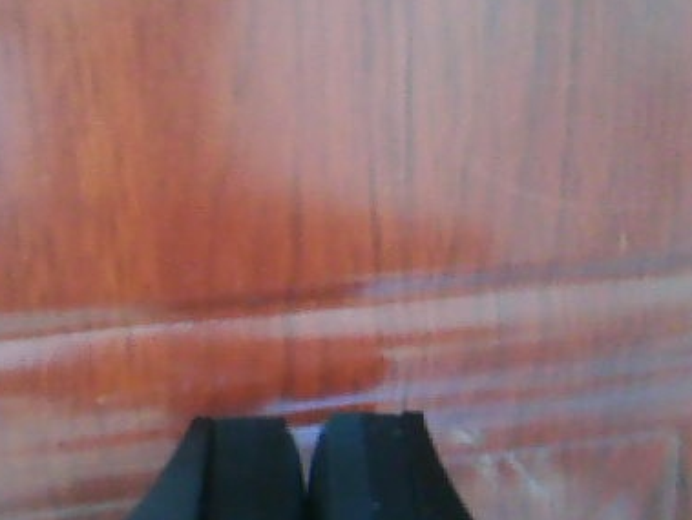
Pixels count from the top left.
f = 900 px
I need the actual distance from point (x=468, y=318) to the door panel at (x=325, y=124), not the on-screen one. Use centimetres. 3.5 centimeters
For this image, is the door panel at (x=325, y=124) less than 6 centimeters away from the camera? no
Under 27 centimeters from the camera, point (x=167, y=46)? yes
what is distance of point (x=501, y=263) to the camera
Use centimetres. 13.0 centimeters
